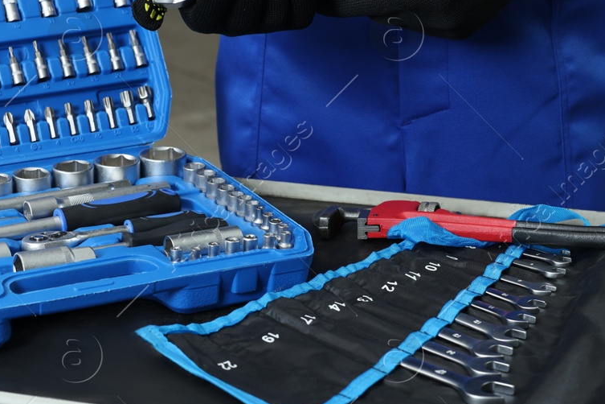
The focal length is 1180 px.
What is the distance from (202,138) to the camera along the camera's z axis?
9.91ft

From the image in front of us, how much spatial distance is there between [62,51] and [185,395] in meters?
0.49

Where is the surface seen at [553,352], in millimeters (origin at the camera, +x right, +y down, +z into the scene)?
(162, 97, 771)

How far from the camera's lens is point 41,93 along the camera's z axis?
1.09 meters

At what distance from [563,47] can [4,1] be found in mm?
523

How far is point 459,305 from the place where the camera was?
33.1 inches

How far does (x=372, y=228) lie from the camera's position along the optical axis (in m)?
0.98

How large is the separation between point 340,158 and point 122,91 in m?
0.23

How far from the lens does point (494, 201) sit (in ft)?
3.71

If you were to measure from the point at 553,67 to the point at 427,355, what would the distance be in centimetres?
44

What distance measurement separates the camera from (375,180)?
1.18 metres

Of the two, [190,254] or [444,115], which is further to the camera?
[444,115]

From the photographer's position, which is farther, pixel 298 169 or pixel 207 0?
pixel 298 169

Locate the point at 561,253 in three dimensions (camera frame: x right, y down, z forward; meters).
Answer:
(0.20, 0.04, 0.93)

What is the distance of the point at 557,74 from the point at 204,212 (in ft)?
1.23

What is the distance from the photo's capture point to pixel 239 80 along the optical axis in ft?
3.98

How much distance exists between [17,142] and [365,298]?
0.41m

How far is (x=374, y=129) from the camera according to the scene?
1.15 m

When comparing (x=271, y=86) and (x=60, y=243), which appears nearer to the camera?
(x=60, y=243)

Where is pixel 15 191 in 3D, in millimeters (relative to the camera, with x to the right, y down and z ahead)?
(-245, -9, 994)

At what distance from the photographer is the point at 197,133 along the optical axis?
3055 mm
